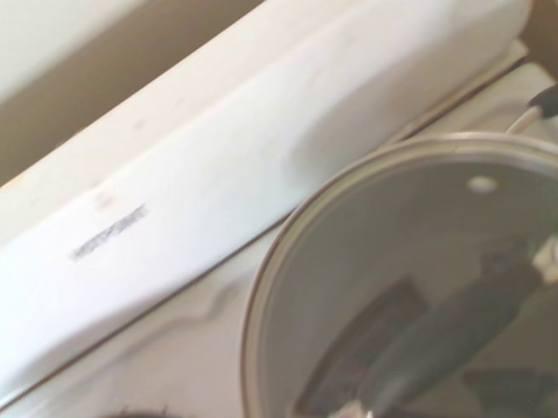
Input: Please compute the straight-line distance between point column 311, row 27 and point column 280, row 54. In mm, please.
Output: Roughly 18mm
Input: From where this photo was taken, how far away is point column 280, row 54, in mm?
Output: Roughly 232mm
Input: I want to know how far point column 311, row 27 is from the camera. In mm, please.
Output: Roughly 232mm
